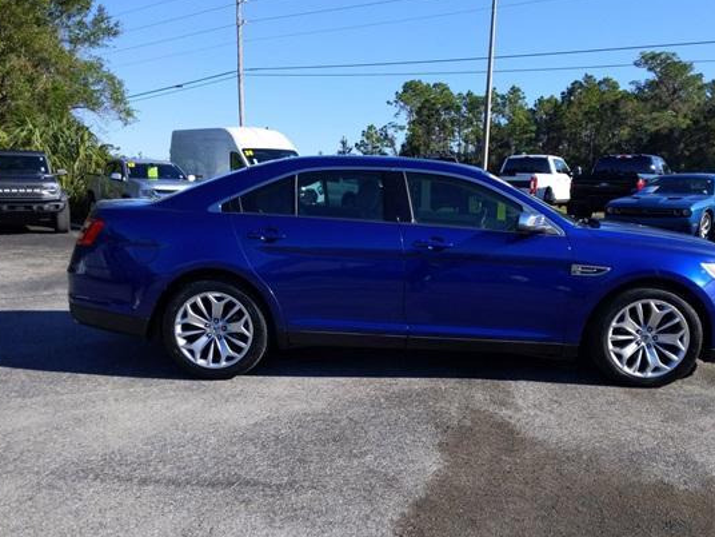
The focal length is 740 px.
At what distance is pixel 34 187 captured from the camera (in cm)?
1581

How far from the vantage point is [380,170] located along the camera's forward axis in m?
5.24

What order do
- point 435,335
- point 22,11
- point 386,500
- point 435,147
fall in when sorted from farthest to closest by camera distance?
point 435,147
point 22,11
point 435,335
point 386,500

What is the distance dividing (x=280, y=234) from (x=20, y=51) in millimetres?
32708

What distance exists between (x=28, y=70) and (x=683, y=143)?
48.2m

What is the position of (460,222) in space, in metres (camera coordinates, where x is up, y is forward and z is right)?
(0.32, 5.11, 0.72)

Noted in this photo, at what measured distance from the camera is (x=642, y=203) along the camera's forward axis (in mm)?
13442

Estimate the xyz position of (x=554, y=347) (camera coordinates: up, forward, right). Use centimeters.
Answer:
(-55, 505, 136)

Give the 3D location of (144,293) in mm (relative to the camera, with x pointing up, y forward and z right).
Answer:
(-172, 5210, -1480)

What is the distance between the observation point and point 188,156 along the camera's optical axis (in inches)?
890

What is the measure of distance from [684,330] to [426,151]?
6889cm

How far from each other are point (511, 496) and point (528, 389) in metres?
1.68

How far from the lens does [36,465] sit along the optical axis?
3.81m

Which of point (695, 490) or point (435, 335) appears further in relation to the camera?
point (435, 335)

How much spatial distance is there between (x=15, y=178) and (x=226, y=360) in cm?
1265

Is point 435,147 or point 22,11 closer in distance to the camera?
point 22,11

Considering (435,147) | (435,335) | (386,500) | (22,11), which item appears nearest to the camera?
(386,500)

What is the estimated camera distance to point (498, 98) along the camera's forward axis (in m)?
75.1

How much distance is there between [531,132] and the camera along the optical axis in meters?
71.3

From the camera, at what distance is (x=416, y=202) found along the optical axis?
17.0 ft

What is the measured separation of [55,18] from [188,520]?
4057 cm

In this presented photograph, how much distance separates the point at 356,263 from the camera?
16.5ft

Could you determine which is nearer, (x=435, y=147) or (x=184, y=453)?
(x=184, y=453)
